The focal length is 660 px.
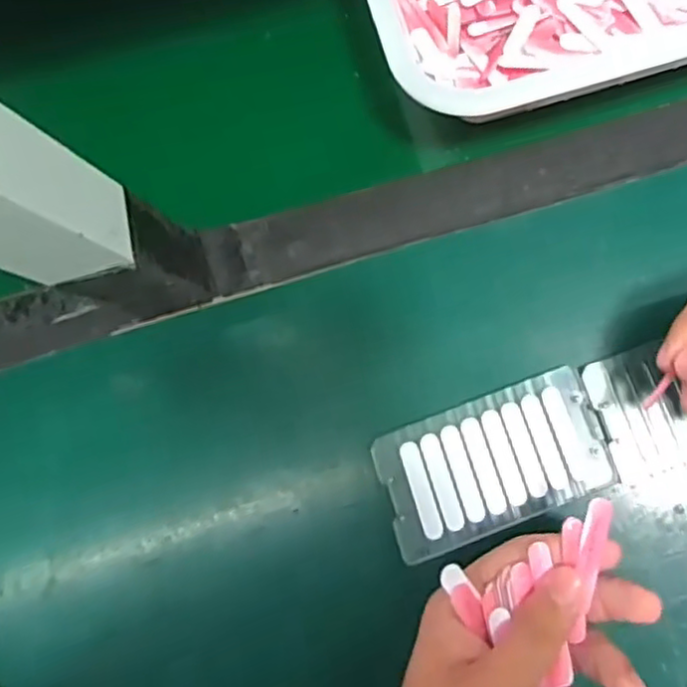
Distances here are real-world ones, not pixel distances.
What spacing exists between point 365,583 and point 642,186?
0.897 ft

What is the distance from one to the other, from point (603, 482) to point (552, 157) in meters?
0.194

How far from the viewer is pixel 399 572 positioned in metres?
0.380

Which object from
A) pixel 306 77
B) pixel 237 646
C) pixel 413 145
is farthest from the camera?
pixel 306 77

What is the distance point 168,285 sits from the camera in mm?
371

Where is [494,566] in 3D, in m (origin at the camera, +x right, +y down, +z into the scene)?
(0.071, 0.099, 0.316)

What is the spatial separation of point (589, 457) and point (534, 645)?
0.356 feet

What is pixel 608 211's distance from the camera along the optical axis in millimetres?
365

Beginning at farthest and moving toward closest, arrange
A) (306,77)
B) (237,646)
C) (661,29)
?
(306,77) > (237,646) > (661,29)

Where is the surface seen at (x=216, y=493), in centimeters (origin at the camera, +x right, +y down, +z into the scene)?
(-6.5, 7.8, 41.4)

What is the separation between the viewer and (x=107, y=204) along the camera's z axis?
1.080 ft

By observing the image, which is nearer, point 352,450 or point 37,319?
point 352,450

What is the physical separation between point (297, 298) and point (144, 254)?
0.096m

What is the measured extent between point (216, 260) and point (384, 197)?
0.107 m

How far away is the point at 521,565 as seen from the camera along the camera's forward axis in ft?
1.022

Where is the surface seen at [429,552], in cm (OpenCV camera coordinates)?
(4.9, 10.7, 37.2)

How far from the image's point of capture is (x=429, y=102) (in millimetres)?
346

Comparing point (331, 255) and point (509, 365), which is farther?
point (331, 255)

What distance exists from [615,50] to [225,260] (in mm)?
265

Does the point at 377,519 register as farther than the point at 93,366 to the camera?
No

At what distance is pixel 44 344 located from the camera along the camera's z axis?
449 mm

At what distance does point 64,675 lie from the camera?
0.433 metres

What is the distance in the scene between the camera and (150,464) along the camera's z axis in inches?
16.65
